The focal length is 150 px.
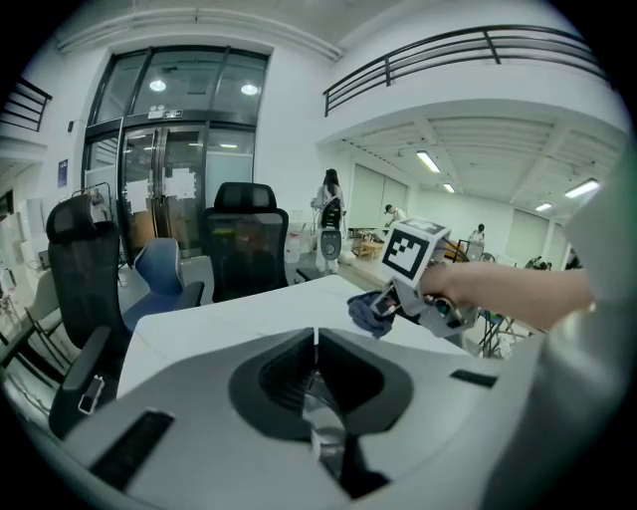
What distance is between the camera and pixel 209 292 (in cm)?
165.2

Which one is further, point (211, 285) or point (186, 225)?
point (186, 225)

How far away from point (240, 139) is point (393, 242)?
130.85 inches

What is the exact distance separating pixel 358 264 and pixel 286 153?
270.4 cm

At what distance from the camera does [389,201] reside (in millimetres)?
4653

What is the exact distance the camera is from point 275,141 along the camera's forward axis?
2.324 m

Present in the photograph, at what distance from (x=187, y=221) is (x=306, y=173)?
2.440m

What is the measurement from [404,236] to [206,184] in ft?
10.308

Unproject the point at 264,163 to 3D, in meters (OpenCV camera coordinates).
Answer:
(-0.935, -1.645, 2.386)

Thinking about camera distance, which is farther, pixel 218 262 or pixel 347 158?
pixel 347 158

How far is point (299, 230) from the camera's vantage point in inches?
111.61

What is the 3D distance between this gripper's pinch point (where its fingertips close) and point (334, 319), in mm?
303

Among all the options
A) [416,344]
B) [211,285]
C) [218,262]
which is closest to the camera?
[416,344]

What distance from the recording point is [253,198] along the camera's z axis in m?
0.810

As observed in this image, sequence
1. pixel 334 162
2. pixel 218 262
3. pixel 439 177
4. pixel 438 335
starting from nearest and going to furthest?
pixel 438 335
pixel 218 262
pixel 334 162
pixel 439 177

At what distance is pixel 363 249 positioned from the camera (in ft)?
12.931

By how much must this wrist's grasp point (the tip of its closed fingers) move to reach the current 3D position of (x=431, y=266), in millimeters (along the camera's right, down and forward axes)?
(143, -38, 58)

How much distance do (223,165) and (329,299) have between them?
3045 millimetres

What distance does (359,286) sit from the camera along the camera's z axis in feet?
7.571

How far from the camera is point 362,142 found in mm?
2889

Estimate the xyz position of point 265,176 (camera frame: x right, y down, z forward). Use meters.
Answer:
(-0.927, -1.425, 2.477)

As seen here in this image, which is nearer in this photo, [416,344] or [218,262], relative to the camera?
[416,344]

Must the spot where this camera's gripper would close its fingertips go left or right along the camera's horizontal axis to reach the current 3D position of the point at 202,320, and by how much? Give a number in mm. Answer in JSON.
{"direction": "left", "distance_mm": 299}

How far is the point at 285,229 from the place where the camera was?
3.135 feet

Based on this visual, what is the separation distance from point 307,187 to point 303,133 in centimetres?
110.6

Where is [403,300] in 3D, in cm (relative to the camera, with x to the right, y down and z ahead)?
(11.3, 5.9, 17.5)

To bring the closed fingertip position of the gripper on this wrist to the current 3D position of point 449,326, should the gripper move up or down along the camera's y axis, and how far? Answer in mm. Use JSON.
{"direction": "down", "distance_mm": 39}
